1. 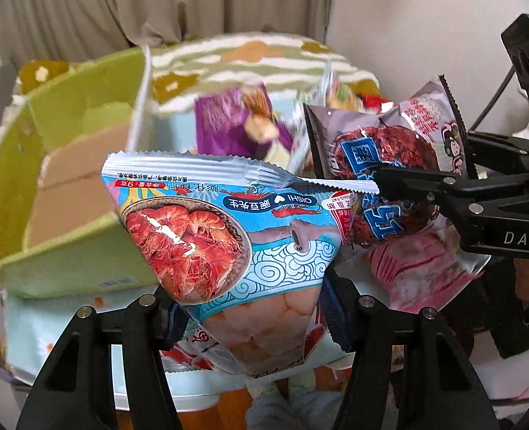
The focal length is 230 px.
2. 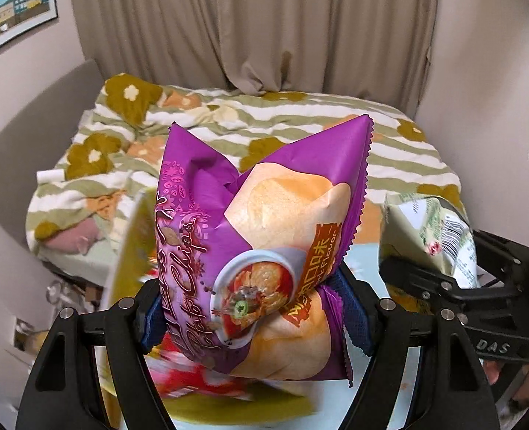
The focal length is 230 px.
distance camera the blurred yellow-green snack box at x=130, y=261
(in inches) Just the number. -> 10.8
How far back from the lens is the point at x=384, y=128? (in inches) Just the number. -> 36.8
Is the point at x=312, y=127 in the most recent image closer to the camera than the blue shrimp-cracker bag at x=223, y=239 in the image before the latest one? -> No.
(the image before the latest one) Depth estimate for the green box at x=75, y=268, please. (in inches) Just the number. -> 4.9
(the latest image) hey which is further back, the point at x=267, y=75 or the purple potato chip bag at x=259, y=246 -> point at x=267, y=75
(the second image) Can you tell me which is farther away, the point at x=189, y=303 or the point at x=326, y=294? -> point at x=326, y=294
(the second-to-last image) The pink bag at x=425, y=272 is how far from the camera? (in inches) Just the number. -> 6.0
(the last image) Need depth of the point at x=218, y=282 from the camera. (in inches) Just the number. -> 2.6
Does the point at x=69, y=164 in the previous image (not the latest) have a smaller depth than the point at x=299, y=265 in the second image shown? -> No.
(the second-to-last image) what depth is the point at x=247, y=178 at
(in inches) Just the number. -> 3.1
